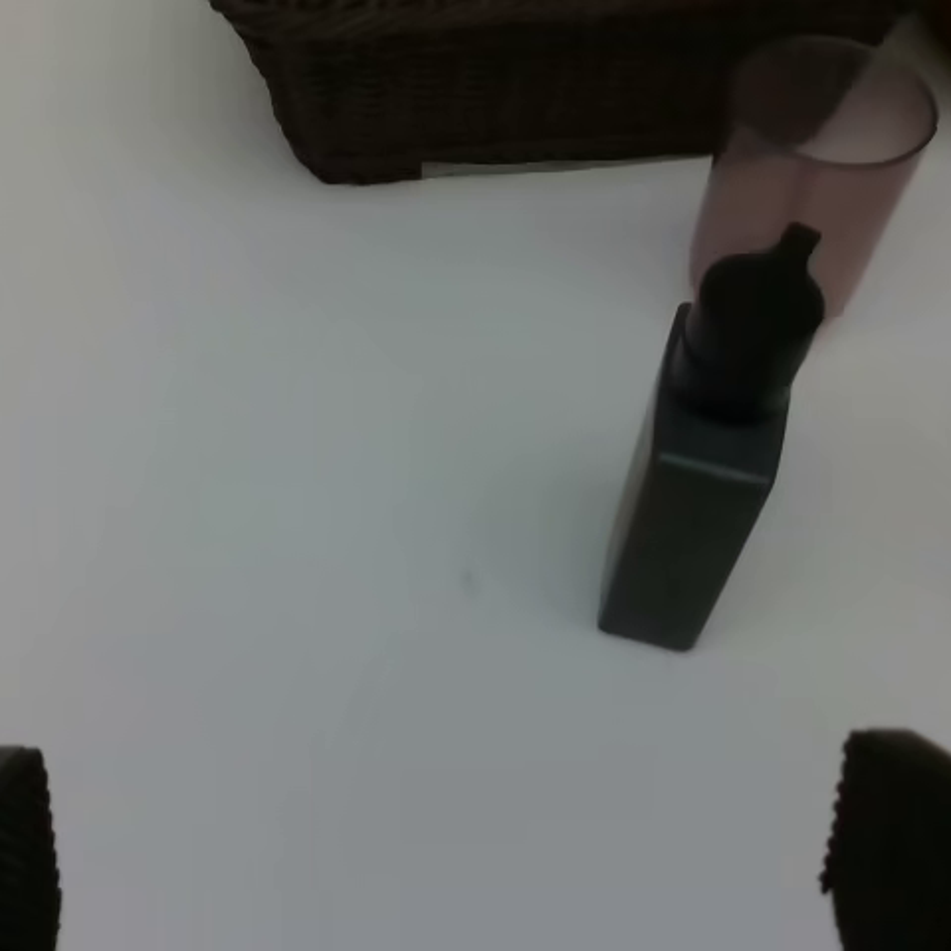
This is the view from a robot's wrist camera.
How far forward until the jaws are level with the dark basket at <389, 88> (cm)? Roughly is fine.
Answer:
39 cm.
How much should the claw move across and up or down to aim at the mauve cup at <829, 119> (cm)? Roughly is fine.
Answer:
Right 15 cm, up 2 cm.
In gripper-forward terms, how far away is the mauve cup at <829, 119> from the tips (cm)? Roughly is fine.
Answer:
36 cm.
